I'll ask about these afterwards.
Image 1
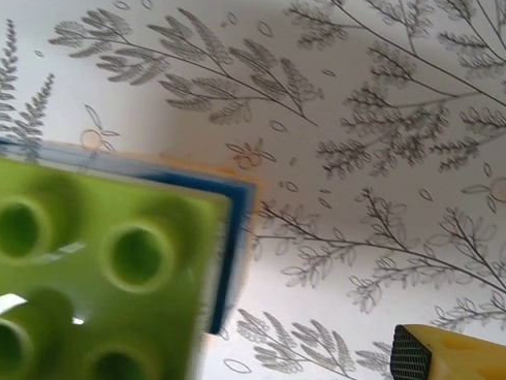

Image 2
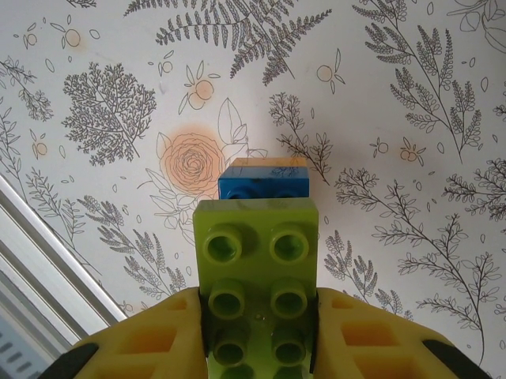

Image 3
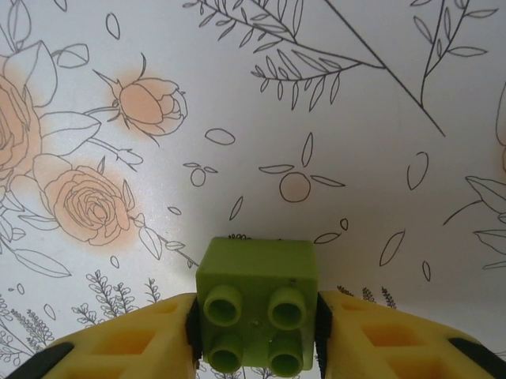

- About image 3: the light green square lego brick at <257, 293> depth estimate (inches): 3.1
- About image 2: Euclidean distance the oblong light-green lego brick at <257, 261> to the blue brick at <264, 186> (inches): 1.2
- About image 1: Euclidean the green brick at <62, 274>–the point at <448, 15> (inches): 6.0
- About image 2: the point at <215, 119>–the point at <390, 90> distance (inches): 3.8
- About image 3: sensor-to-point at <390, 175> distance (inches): 3.4
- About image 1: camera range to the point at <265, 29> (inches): 6.0
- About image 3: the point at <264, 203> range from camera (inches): 3.6
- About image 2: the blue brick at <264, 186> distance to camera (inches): 4.1
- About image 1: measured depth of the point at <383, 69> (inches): 5.8
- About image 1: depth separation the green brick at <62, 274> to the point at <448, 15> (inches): 3.5
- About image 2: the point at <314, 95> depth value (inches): 6.6
